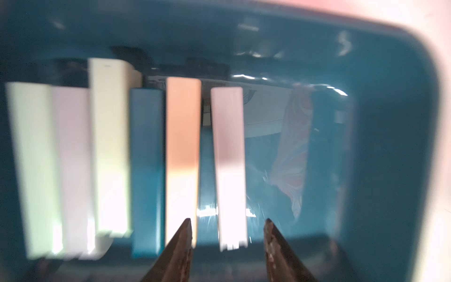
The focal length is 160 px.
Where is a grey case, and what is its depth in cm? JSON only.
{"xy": [228, 158], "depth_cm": 13.9}
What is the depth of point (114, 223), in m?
0.135
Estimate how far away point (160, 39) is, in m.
0.123
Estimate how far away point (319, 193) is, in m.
0.189
